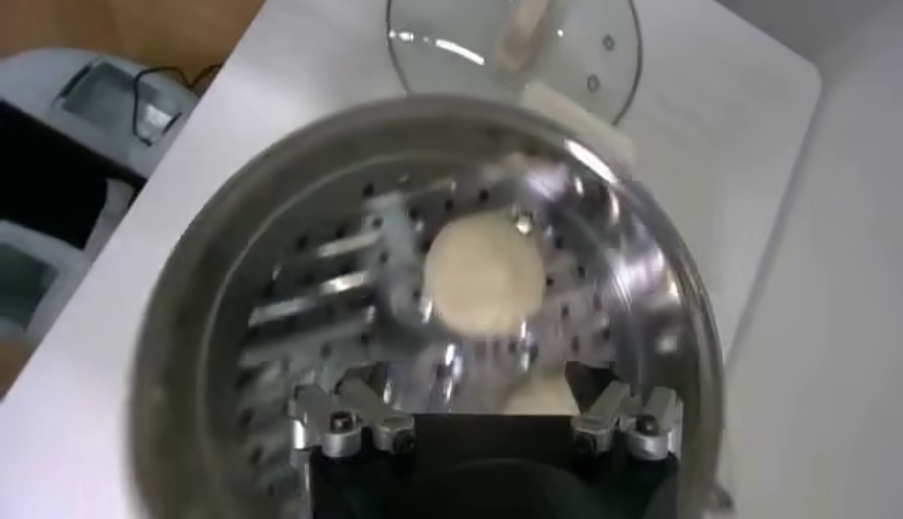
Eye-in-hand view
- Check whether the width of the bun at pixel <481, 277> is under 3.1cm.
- No.
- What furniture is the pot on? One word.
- Table
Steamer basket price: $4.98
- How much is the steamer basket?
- $4.98
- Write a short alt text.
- A gripper over a metal steamer pot holding a round, pale bun-like item.
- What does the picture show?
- A gripper reaches over a shiny metal steamer with holes in its base and a pale round item inside, with a glass lid lying nearby on a white table.
